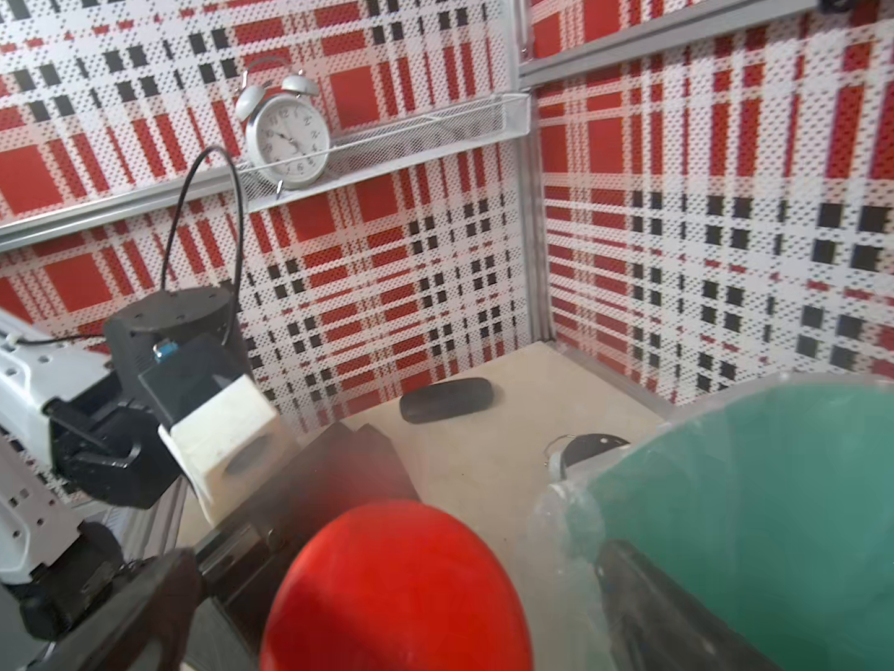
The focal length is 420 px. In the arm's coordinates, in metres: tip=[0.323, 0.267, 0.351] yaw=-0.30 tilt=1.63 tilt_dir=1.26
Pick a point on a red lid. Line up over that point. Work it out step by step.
Red lid: at (393, 615)
Where the gripper would land: (395, 581)
Offset right in the image: about -0.001 m
Offset up in the image: about -0.007 m
Image right, in the arm's axes = (cos(yaw), sin(yaw)) = (cos(-0.30), sin(-0.30)) = (0.955, -0.296)
Image up, in the arm's axes = (-sin(yaw), cos(yaw)) = (0.296, 0.955)
Move = offset right * image right + offset up * image up = -0.001 * (0.955, -0.296) + (-0.007) * (0.296, 0.955) = (-0.003, -0.006) m
New position = tip + move = (0.323, 0.267) + (-0.003, -0.006) = (0.320, 0.261) m
Length of the move = sqrt((-0.003)^2 + (-0.006)^2) = 0.007 m
Lined up before moving (within 0.02 m)? 0.007 < 0.02, so yes
